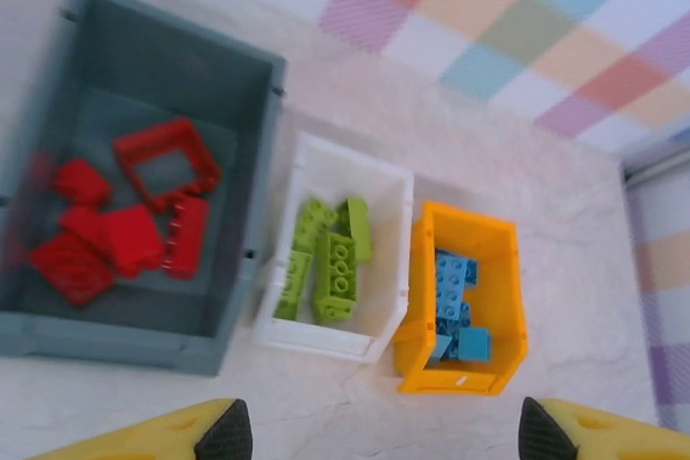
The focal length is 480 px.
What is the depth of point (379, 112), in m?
0.57
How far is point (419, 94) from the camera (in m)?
0.62
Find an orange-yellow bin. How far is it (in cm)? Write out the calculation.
Position in the image: (465, 233)
Edge pixels: (458, 392), (464, 212)
Apparent span = √((464 - 458)² + (392 - 212)²) = 180 px
Real span ≈ 18.0 cm
Depth = focal length × real span / apparent span = 480 × 18.0 / 180 = 48.0 cm
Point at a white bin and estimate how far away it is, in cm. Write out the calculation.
Position in the image: (331, 172)
Edge pixels: (322, 354), (357, 151)
Apparent span = √((357 - 322)² + (354 - 151)²) = 206 px
Real span ≈ 18.5 cm
Depth = focal length × real span / apparent span = 480 × 18.5 / 206 = 43.1 cm
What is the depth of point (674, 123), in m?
0.72
